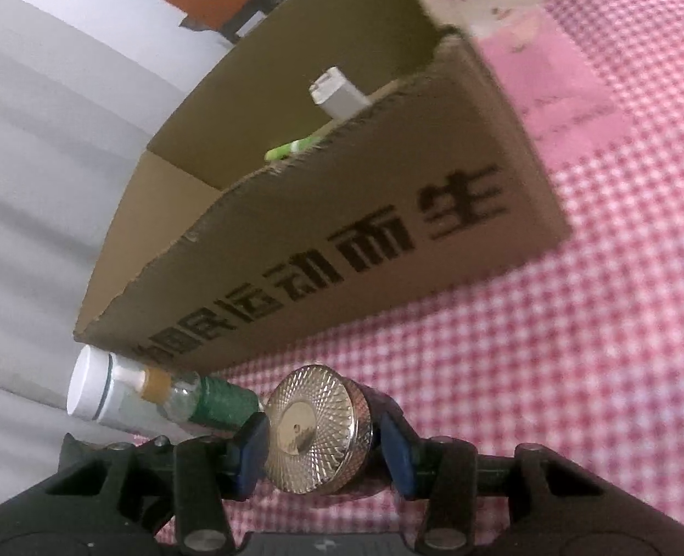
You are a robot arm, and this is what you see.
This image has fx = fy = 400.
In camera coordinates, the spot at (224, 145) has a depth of 37 cm.
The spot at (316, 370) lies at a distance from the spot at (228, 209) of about 7 cm.
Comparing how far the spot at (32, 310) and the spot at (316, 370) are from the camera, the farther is the spot at (32, 310).
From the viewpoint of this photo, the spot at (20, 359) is 84 cm away.
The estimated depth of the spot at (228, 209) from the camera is 14 cm.
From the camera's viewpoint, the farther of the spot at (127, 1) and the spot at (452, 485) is the spot at (127, 1).
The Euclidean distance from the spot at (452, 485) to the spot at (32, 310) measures 123 cm.
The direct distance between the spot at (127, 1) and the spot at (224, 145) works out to 144 cm.
